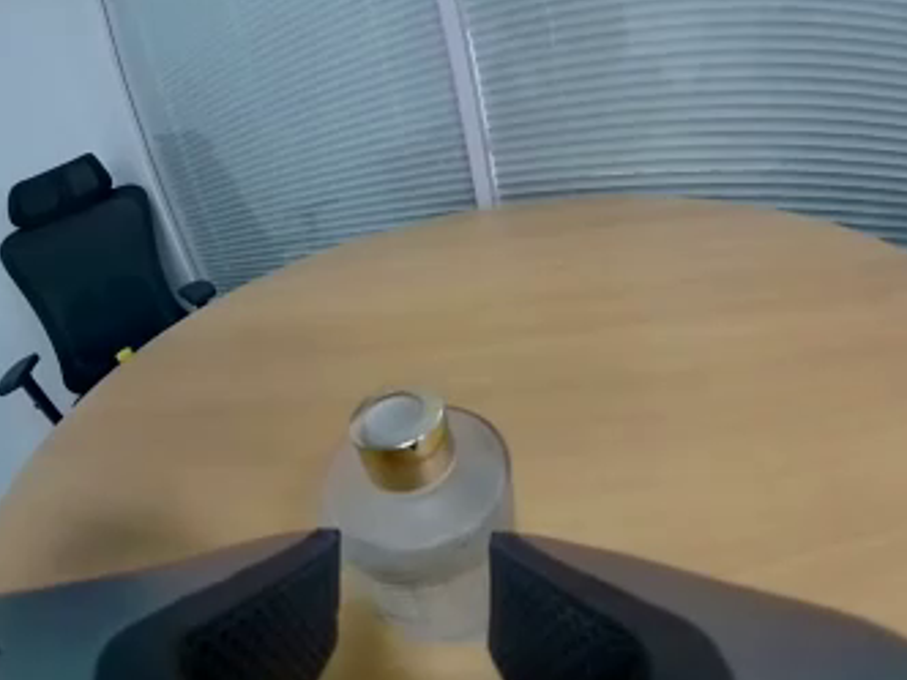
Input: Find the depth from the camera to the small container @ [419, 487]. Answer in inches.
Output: About 4.7 inches
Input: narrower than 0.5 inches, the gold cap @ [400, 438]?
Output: No
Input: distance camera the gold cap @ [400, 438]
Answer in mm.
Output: About 117 millimeters
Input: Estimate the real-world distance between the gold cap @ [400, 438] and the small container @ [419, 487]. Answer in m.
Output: About 0.018 meters
